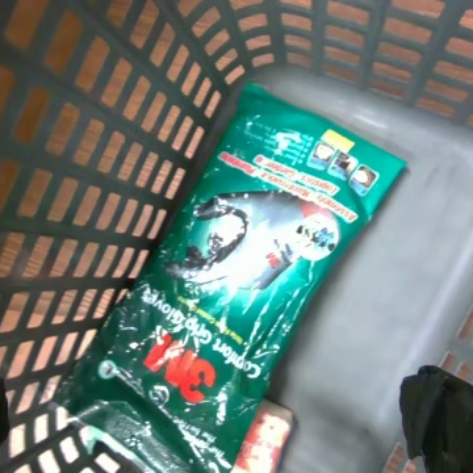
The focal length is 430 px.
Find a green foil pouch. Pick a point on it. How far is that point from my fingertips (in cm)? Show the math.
Where the fingertips would meet: at (205, 388), depth ≈ 9.5 cm
Green foil pouch: at (163, 389), depth ≈ 31.8 cm
Forward = object depth - fingertip depth = 31.8 - 9.5 = 22.3 cm
Right of the fingertips ≈ -3.3 cm
Down from the fingertips ≈ 8.0 cm
Straight-line distance = sqrt(forward^2 + right^2 + down^2) = sqrt(22.3^2 + (-3.3)^2 + 8.0^2) = 23.9 cm
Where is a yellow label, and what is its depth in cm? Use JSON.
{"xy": [333, 137], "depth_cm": 31.6}
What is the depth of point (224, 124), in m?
0.35
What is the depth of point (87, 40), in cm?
20.0
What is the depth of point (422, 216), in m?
0.31
